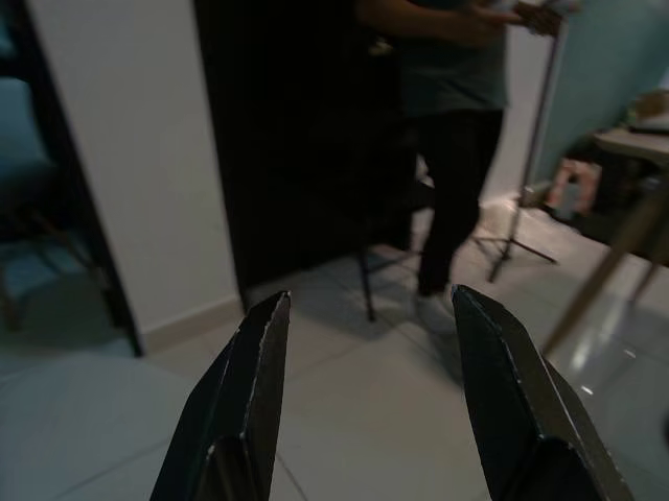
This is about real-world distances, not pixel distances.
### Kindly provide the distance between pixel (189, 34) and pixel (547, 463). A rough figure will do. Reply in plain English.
From pixel (189, 34) to pixel (547, 463) it is 109 centimeters.

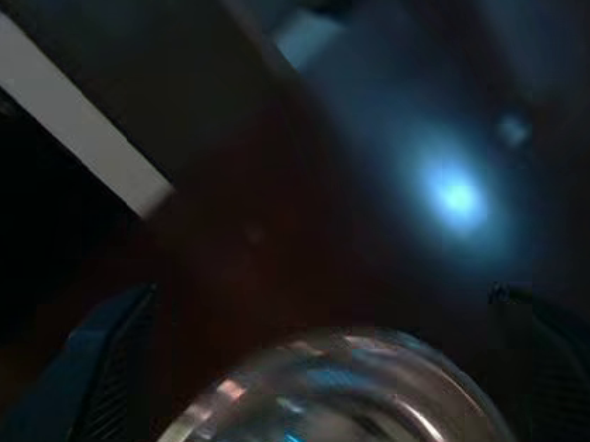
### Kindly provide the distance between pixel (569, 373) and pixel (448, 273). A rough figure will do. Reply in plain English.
From pixel (569, 373) to pixel (448, 273) it is 20 centimeters.

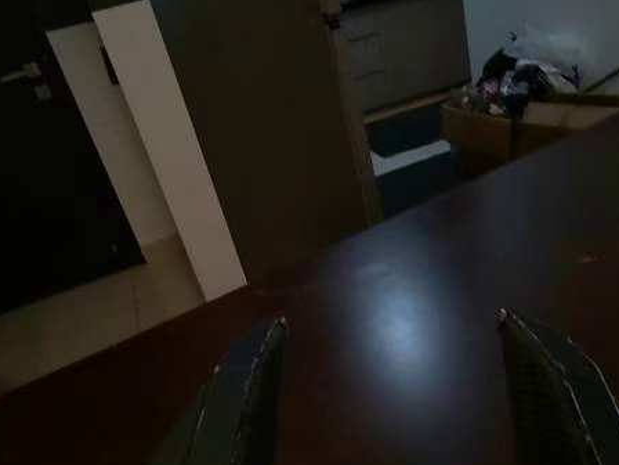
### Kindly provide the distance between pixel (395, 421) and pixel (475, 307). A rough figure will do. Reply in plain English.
From pixel (395, 421) to pixel (475, 307) it is 14 centimeters.

